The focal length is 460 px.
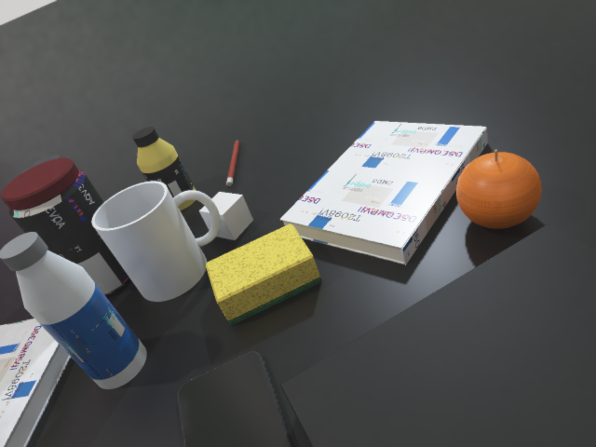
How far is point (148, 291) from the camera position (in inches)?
19.12

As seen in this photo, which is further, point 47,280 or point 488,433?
point 47,280

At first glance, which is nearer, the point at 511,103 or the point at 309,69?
the point at 511,103

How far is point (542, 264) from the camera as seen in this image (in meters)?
0.337

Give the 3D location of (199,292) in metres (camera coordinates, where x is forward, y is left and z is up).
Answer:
(0.486, 0.104, -0.073)

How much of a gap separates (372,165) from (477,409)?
32.6 cm

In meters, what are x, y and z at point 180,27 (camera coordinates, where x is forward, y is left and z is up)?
(1.704, 0.436, 0.726)

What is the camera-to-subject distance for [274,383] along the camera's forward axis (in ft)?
1.218

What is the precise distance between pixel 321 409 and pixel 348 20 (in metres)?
1.040

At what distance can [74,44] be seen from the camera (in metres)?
2.137

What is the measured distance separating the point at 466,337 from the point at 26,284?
12.70 inches

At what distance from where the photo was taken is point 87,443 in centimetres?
37.8

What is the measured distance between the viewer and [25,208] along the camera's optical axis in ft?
1.483

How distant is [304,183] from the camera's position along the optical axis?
59.6 cm

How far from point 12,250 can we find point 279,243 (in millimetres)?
224

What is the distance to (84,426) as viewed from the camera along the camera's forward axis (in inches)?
15.43

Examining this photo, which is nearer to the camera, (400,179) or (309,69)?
(400,179)
